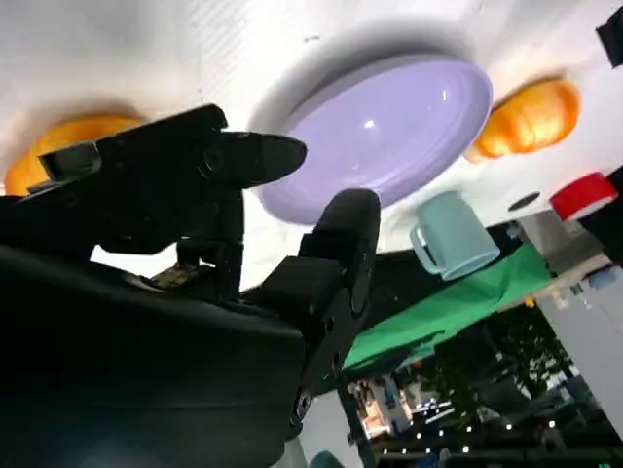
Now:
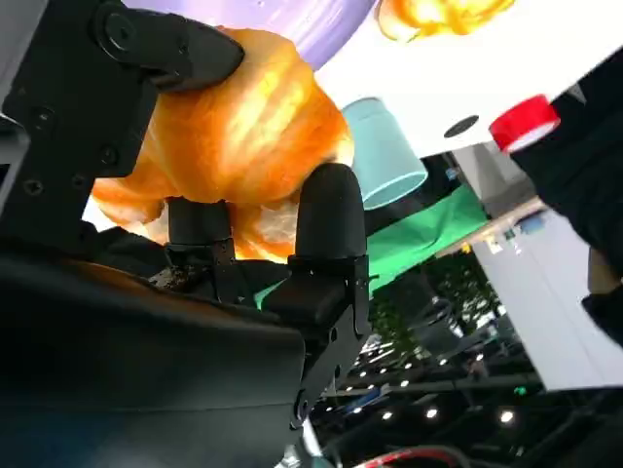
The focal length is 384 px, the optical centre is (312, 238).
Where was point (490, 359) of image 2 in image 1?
[565, 427]
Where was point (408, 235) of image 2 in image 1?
[473, 293]
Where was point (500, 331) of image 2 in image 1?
[575, 395]
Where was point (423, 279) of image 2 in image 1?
[486, 335]
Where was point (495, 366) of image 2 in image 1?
[572, 436]
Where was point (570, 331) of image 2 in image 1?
out of view
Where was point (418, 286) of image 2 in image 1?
[481, 342]
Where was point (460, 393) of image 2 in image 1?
[531, 464]
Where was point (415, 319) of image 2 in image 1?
[477, 377]
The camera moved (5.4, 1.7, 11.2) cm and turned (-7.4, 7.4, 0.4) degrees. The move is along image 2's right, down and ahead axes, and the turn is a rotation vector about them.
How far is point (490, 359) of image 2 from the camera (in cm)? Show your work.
Same point in image 1: (565, 427)
Lens distortion: small
Corrected for the turn = (565, 427) rotated by (7.4, -7.4, -0.4) degrees = (490, 357)
Parallax in y = 357 − 359 = -2 px, too small to triangulate
Depth by eye ≈ 366.6 cm
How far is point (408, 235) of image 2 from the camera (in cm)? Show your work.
Same point in image 1: (473, 293)
Lens distortion: small
Corrected for the turn = (473, 293) rotated by (7.4, -7.4, -0.4) degrees = (416, 241)
Parallax in x = 416 − 408 = 8 px, too small to triangulate
Depth by eye ≈ 101.4 cm
